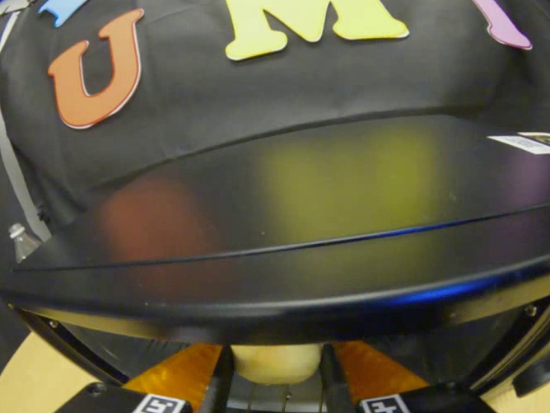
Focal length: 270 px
**Say whether the spot at pixel column 104, row 95 is located less than 300 mm from the camera that shot this.**
no

**Which sits closer to the camera, the spot at pixel column 105, row 149 or the spot at pixel column 155, row 47, in this frame? Reply in plain English.**
The nearer one is the spot at pixel column 155, row 47.

**closer one? the spot at pixel column 426, row 58 / the spot at pixel column 170, row 75
Reply in plain English.**
That's the spot at pixel column 426, row 58.

**Can you tell how far the spot at pixel column 462, row 88 is from the camera in millimeters? Roughly is fine. Reply in plain English.**
About 359 mm.

**Along the viewing direction, how far away is the spot at pixel column 417, row 114 in millimeters? Roughly is fine. Reply in plain English.**
About 395 mm from the camera.

